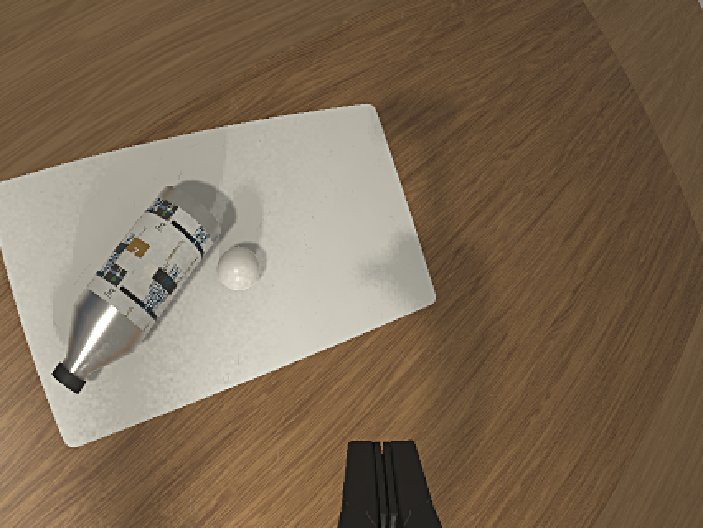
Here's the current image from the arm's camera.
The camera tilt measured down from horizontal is 60°.
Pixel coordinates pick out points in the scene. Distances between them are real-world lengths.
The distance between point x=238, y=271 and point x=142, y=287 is 10 cm.
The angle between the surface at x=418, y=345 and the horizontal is 0°.
